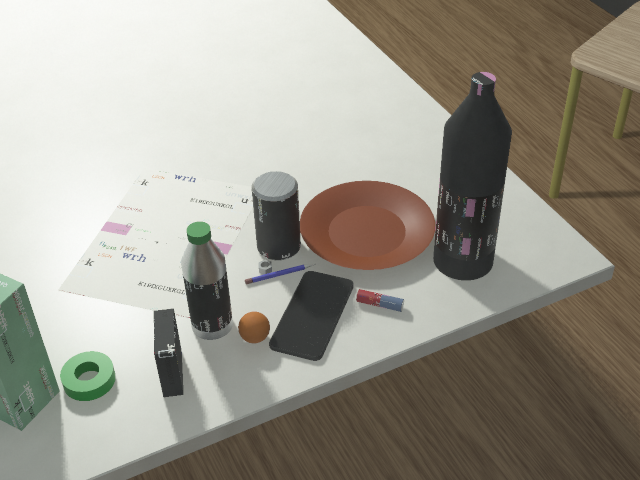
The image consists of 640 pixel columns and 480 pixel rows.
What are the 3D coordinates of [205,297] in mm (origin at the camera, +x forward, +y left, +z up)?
(1196, 149, -75)

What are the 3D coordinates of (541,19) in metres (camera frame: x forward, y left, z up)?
(3.431, -0.825, 0.822)

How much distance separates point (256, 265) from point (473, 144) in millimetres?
380

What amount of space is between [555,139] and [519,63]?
0.452m

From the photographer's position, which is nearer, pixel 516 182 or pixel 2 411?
pixel 2 411

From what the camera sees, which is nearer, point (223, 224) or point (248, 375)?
point (248, 375)

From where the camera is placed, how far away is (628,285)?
239.2cm

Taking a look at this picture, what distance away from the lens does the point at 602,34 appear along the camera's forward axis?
8.008 feet

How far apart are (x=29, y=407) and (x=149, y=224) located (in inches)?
15.04

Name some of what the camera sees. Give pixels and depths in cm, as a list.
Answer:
- ball (254, 327): 121.6 cm
- plate (367, 225): 141.2 cm

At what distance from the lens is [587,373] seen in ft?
7.148

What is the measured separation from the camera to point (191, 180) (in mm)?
1511

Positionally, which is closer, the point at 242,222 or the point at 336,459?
the point at 242,222

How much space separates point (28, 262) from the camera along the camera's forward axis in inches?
54.08

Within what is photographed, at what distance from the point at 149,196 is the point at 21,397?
0.454 m

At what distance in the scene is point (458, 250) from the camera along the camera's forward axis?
50.76 inches

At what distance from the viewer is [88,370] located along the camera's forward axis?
121.4 centimetres

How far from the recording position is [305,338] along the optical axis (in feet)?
4.062
